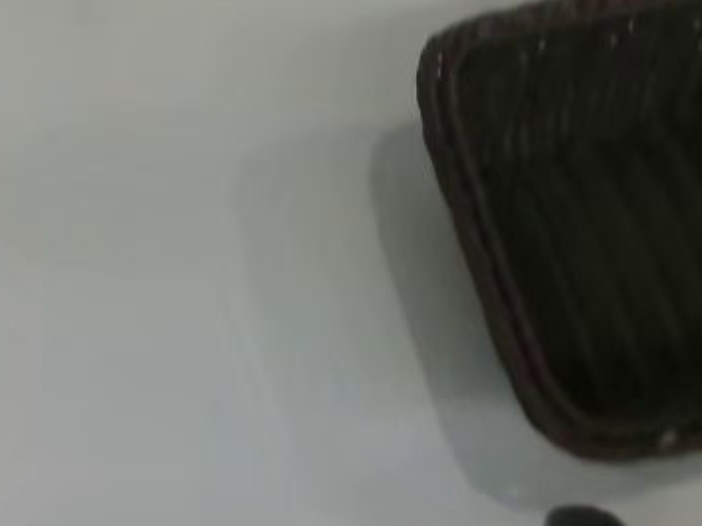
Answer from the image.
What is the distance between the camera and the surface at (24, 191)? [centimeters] Around 57.6 centimeters.
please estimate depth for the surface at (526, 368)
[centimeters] Around 45.9 centimeters.
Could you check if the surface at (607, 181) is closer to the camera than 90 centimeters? Yes.
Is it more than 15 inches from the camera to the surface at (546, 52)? Yes.
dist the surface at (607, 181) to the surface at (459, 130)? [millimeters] Close to 127 millimeters.
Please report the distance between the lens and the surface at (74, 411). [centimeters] Its depth is about 53.8 centimeters.
